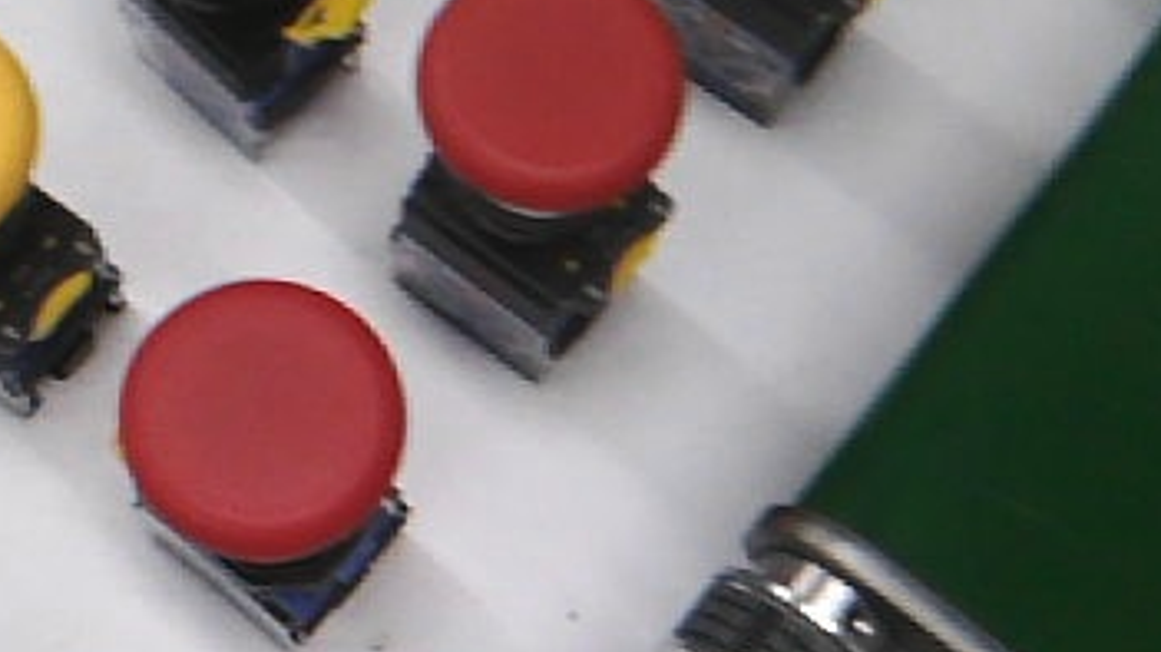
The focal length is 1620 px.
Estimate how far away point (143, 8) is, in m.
0.284
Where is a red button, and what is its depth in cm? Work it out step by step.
Pixel: (554, 64)
Edge pixels: (418, 84), (683, 84)
Span in pixels = 683 - 418 = 265 px
Actual span: about 3.7 cm
Depth = focal length * actual span / span in pixels = 1620 * 3.7 / 265 = 22.6 cm
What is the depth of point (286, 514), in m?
0.210
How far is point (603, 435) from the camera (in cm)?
29.0
